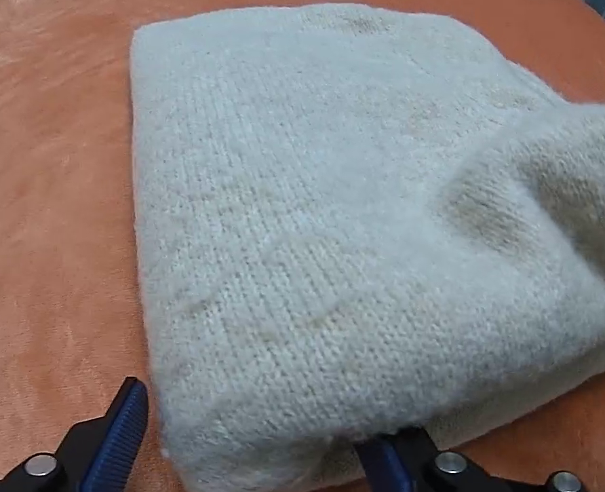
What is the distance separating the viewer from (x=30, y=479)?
5.8 centimetres

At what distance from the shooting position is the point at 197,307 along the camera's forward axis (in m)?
0.100

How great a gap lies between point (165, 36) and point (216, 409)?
0.700ft

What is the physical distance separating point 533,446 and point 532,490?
4.55 inches

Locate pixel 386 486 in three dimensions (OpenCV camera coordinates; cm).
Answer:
(2.0, 5.0, 7.7)

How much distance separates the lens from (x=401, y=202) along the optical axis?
12.2 centimetres

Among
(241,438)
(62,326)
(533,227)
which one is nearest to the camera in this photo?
(241,438)

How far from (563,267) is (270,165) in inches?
3.73

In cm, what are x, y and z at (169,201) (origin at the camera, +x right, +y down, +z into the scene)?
(-4.2, -1.5, 12.8)

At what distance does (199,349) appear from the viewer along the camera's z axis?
0.092 metres

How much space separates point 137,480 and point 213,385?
0.071 meters

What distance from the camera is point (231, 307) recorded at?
97 millimetres

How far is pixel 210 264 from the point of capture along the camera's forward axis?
10.7cm

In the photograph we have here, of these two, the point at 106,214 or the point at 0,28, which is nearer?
the point at 106,214

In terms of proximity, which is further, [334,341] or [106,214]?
[106,214]

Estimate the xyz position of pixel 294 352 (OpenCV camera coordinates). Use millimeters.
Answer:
(-2, 23, 87)

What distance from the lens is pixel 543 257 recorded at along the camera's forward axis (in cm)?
10.2

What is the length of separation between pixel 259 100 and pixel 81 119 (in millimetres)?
120

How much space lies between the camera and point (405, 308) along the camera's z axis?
9.1 cm

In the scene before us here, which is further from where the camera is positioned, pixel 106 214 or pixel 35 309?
pixel 106 214

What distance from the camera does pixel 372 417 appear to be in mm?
84

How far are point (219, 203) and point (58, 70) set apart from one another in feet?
0.672

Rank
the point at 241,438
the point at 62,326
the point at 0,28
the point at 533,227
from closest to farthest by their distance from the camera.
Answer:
the point at 241,438
the point at 533,227
the point at 62,326
the point at 0,28
